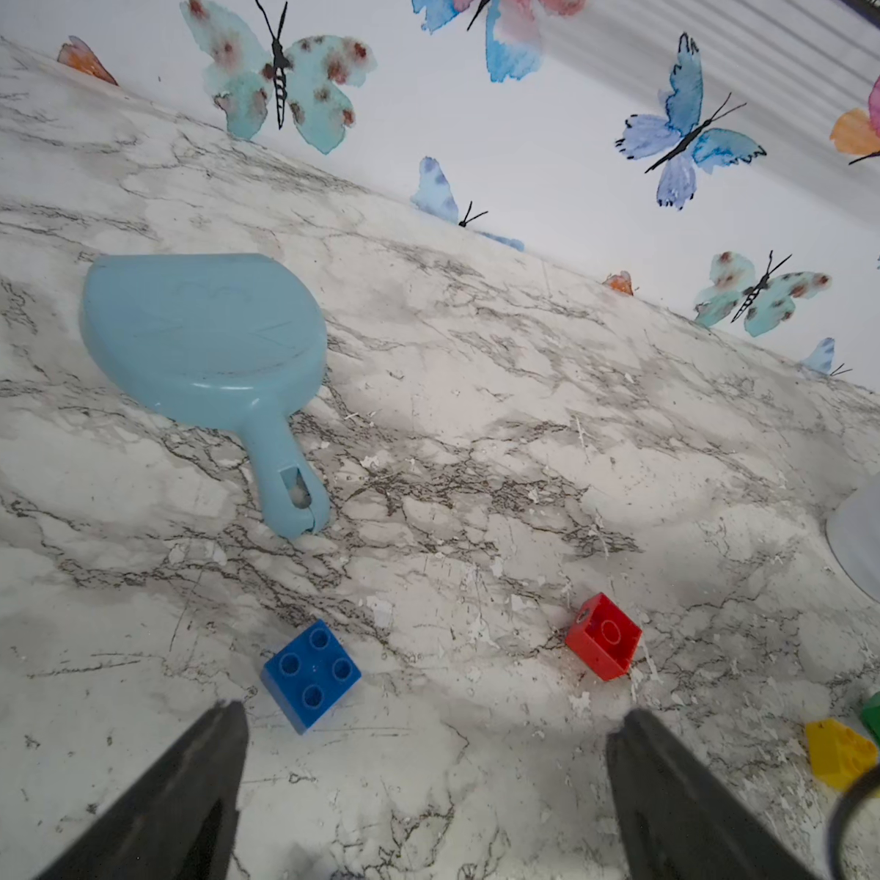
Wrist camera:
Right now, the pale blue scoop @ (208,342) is 0.250 m from the gripper tips.
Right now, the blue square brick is 0.137 m from the gripper tips.
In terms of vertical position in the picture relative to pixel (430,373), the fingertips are further down.
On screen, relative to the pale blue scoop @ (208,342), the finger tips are lower.
